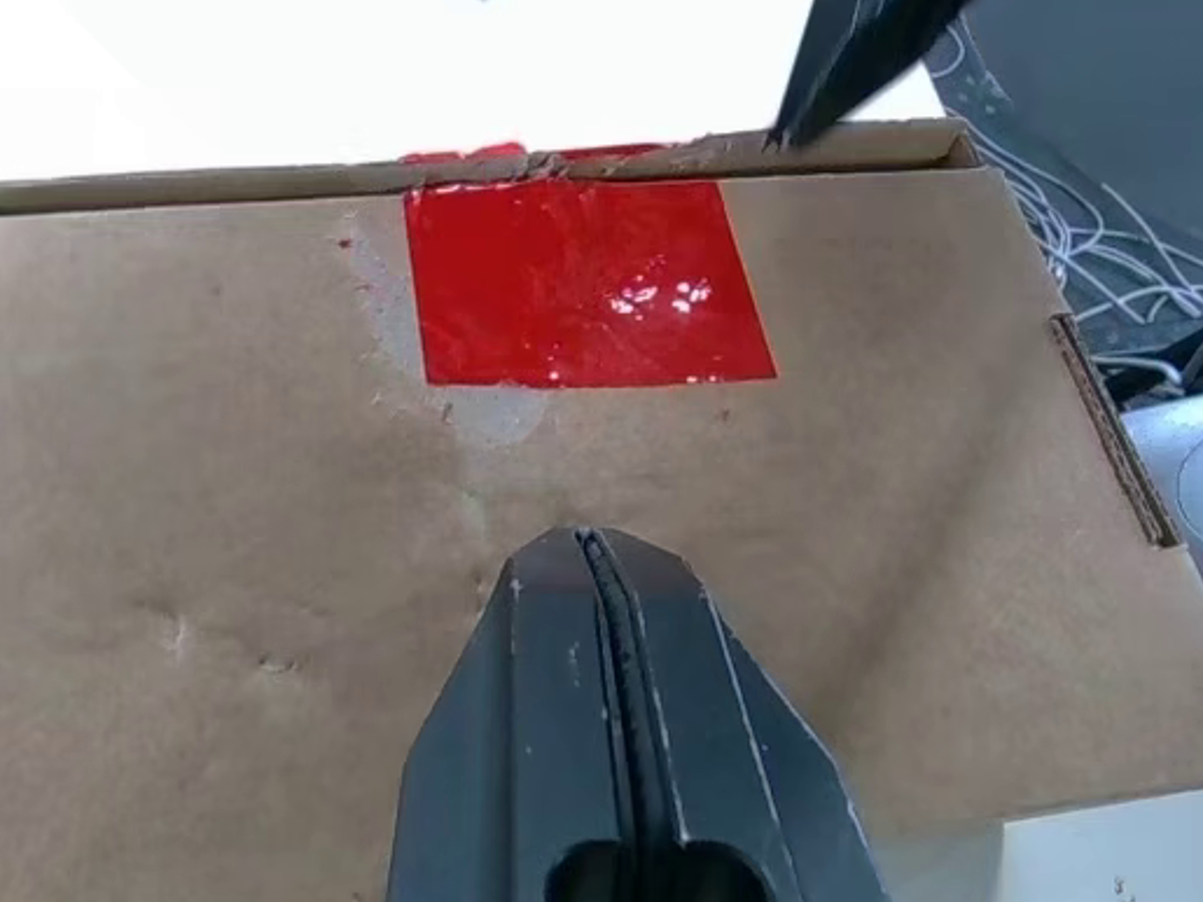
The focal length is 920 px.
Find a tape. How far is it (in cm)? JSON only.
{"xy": [589, 286], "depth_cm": 11.5}
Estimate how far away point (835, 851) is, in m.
0.062
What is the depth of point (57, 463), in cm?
9.9
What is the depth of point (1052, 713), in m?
0.093
